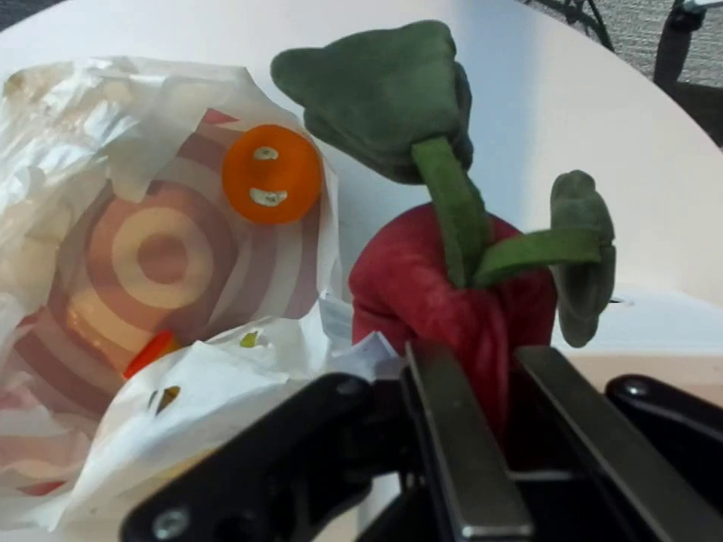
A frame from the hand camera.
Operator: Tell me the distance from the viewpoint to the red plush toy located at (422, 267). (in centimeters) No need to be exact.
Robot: The red plush toy located at (422, 267) sits about 14cm away.
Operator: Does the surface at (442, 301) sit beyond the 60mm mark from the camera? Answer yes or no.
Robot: yes
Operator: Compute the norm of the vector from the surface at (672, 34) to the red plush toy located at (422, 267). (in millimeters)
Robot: Straight line: 1347mm.
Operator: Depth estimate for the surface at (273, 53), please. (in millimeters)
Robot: It's about 449mm away.
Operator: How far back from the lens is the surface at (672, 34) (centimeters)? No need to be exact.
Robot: The surface at (672, 34) sits about 121cm away.
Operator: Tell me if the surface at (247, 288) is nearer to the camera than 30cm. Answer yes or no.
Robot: no
